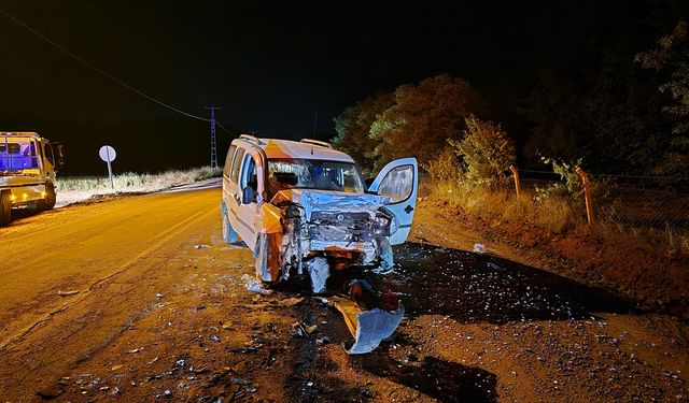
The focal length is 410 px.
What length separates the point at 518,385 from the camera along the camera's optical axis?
3.74 meters

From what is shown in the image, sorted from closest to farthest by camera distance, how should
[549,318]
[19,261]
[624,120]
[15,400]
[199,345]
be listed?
[15,400] → [199,345] → [549,318] → [19,261] → [624,120]

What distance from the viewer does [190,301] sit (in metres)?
5.36

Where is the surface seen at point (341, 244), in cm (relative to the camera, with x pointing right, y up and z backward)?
(-4, -61, -578)

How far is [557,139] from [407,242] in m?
23.1

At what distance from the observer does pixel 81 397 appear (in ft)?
10.7

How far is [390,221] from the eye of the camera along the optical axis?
6098 mm

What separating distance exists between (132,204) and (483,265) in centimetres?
1355

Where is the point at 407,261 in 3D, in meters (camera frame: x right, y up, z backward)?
(1.19, -1.14, -7.72)

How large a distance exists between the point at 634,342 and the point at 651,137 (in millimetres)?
16009

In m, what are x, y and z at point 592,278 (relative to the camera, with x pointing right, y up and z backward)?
(4.35, -1.36, -7.18)

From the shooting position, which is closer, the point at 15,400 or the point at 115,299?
the point at 15,400

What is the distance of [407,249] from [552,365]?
4.60m

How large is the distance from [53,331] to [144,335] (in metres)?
1.00

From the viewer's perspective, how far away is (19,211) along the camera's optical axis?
1432 cm

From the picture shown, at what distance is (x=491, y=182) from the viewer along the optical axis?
1370cm

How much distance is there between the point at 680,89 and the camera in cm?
968

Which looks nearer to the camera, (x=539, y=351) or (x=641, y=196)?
(x=539, y=351)

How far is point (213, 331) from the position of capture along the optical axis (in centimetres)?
452

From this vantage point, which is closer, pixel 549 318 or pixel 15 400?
pixel 15 400

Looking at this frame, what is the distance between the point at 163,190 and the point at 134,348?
2113 cm

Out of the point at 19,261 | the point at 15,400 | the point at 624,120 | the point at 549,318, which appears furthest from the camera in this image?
the point at 624,120

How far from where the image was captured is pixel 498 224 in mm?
11219
